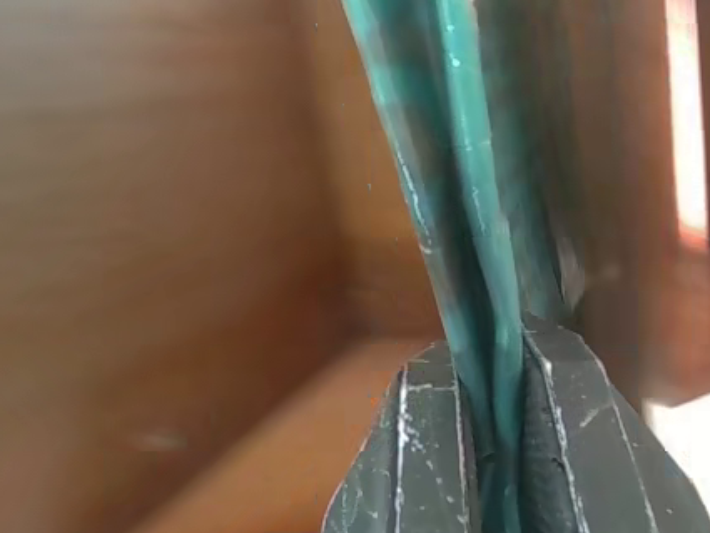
the point at (338, 532) z-depth (centimeters) = 6.4
the point at (481, 263) z distance from camera (centimeters) = 7.7
depth at the point at (495, 276) (centimeters) = 7.7
the point at (543, 532) camera depth (centimeters) = 6.7
